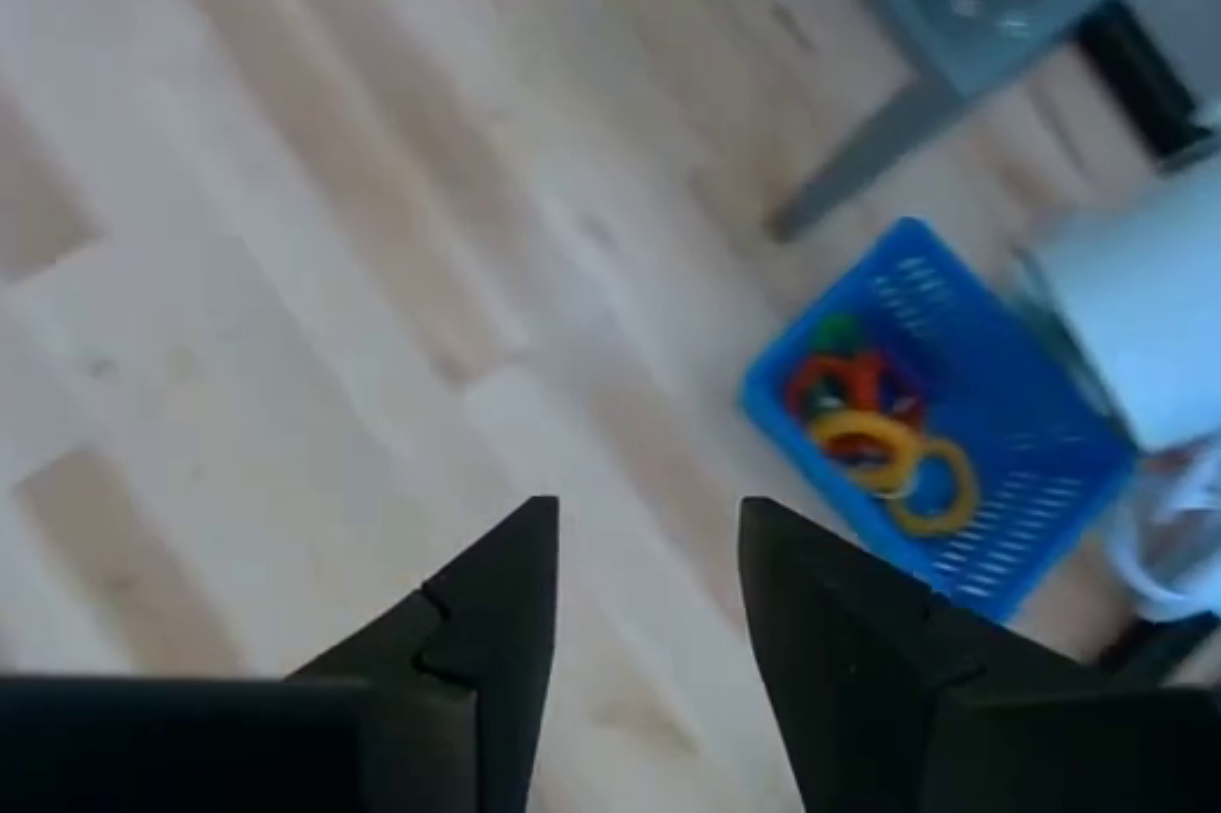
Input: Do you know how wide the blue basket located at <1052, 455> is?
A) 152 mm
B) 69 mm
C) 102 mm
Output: A
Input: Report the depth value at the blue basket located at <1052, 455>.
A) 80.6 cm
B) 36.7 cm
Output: B
